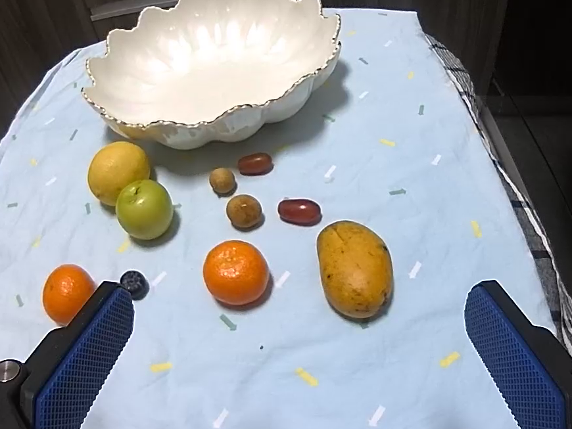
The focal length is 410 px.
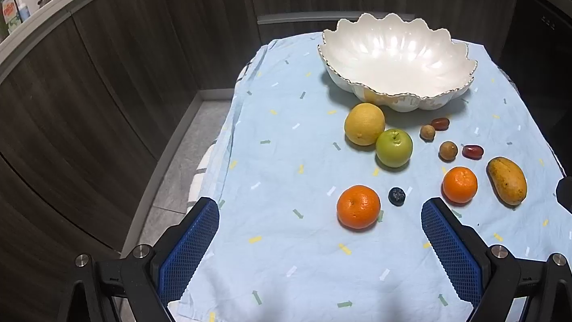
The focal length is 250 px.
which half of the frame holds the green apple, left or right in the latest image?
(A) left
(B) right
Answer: (B)
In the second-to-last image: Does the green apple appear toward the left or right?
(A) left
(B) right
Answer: (A)
